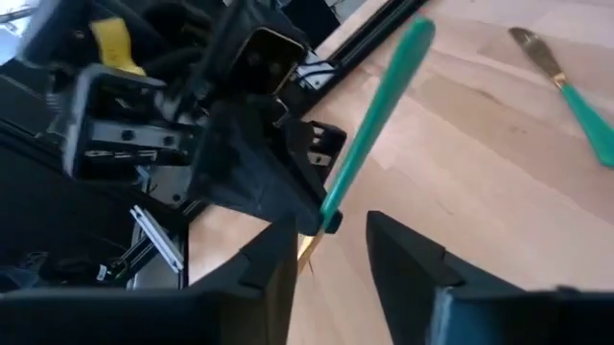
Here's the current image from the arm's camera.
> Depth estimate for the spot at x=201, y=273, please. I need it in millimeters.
approx. 529 millimeters
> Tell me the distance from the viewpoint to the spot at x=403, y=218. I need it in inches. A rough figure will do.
approx. 13 inches
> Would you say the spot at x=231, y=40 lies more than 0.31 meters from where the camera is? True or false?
false
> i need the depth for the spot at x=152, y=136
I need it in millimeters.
approx. 156 millimeters
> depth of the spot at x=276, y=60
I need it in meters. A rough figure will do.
approx. 0.19 meters
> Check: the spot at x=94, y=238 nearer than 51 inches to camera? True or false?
true
